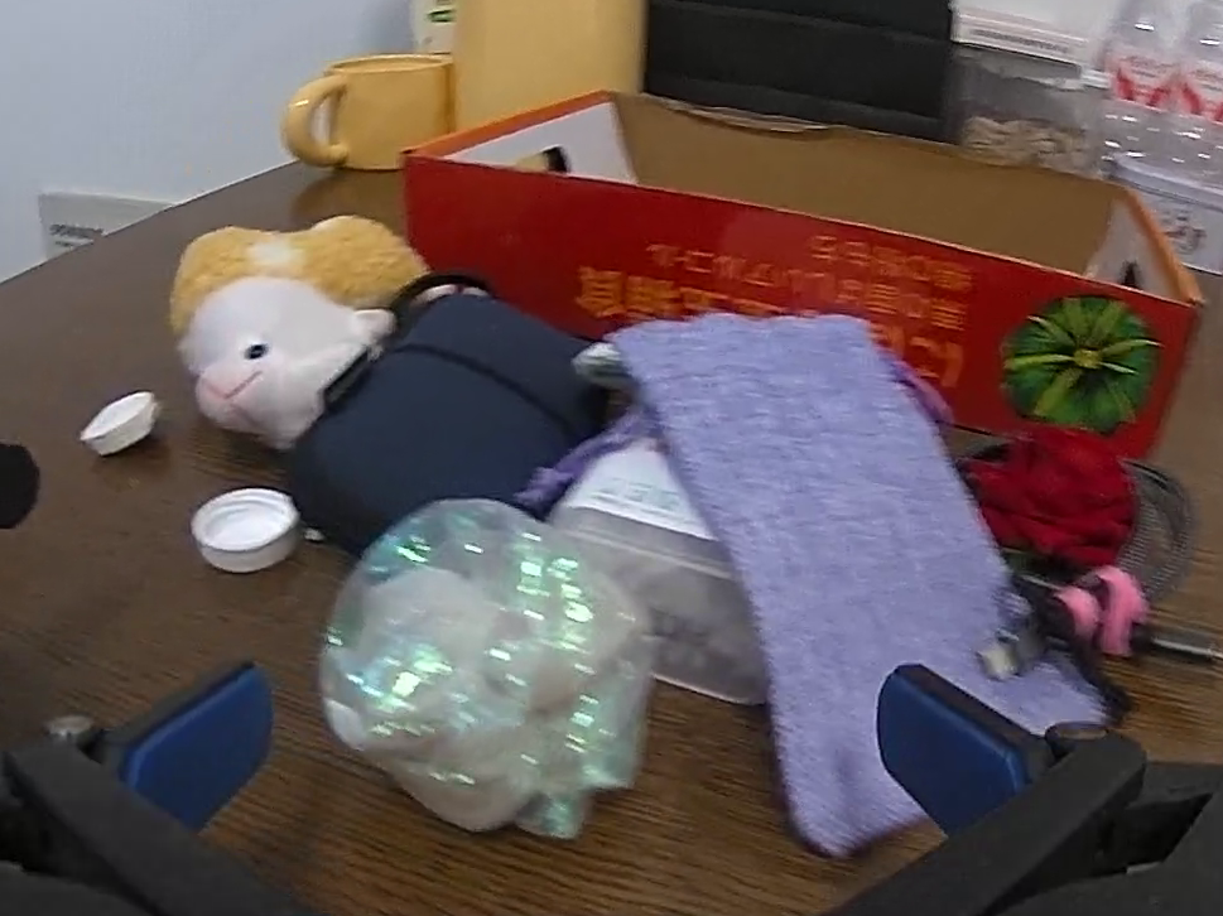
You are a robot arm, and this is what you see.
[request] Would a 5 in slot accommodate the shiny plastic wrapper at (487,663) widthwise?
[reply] yep
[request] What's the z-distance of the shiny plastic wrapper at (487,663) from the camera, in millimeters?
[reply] It's 157 mm away.
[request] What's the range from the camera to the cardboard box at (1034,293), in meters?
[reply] About 0.305 m.
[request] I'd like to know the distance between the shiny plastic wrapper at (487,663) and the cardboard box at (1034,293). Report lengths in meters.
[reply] Estimated: 0.249 m.
